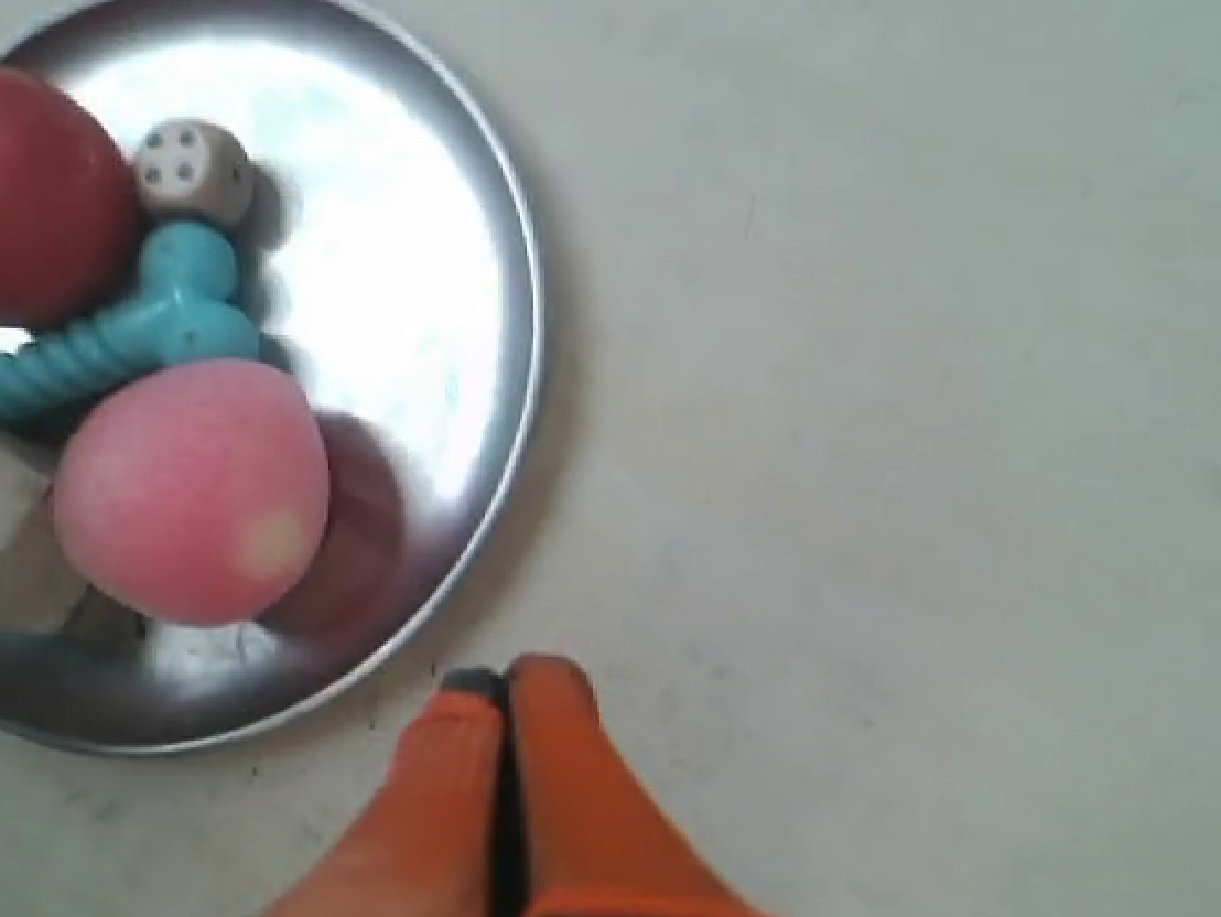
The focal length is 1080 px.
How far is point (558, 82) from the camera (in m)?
0.362
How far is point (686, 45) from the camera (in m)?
0.354
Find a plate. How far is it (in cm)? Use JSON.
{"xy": [395, 267], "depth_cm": 35.9}
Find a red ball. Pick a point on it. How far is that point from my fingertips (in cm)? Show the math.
Where the fingertips would meet: pixel (507, 746), depth ~ 12.0 cm
Red ball: pixel (195, 477), depth ~ 28.5 cm
Forward = object depth - fingertip depth = 28.5 - 12.0 = 16.5 cm
Right of the fingertips ~ -8.3 cm
Down from the fingertips ~ -2.7 cm
Total distance = sqrt(forward**2 + right**2 + down**2) = sqrt(16.5**2 + (-8.3)**2 + (-2.7)**2) = 18.7 cm
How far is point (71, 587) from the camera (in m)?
0.340
